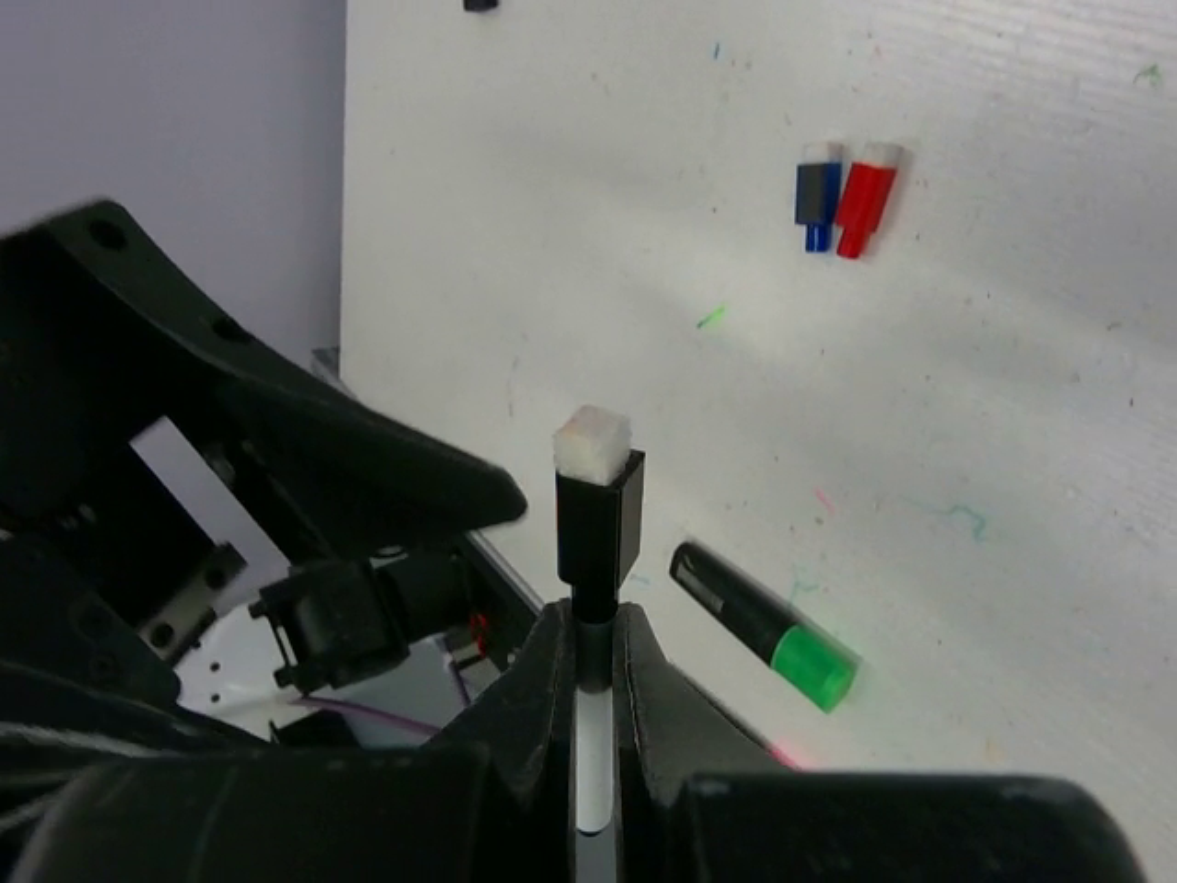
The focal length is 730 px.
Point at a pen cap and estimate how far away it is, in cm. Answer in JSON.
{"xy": [806, 657], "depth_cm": 32.1}
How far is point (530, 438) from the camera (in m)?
0.471
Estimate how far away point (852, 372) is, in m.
0.287
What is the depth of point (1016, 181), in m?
0.227
